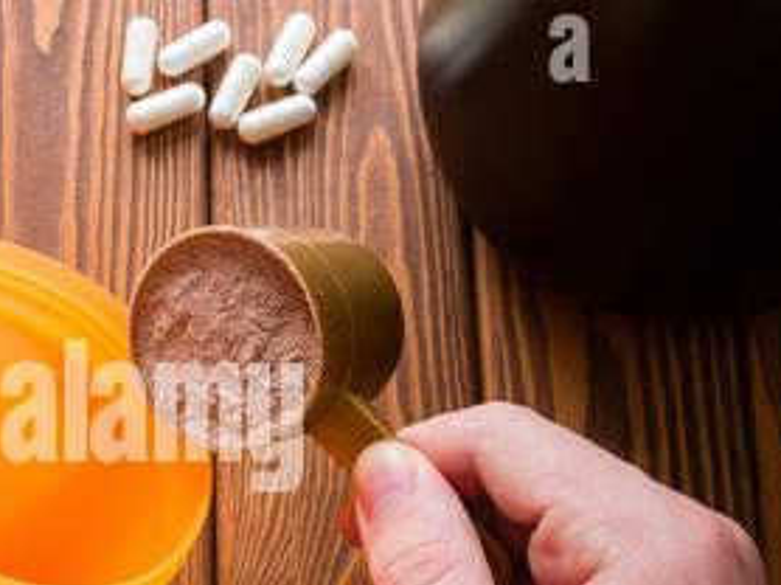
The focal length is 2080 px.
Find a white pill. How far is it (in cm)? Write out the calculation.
Pixel: (276, 119)
Edges: (240, 133), (316, 105)
Span in pixels = sqrt((316 - 240)^2 + (133 - 105)^2) = 81 px
Actual span: about 2.3 cm
Distance = focal length * actual span / span in pixels = 2080 * 2.3 / 81 = 59.1 cm
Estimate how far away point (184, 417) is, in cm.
47.1
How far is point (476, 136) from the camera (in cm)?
54.4
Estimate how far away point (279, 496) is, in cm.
56.5
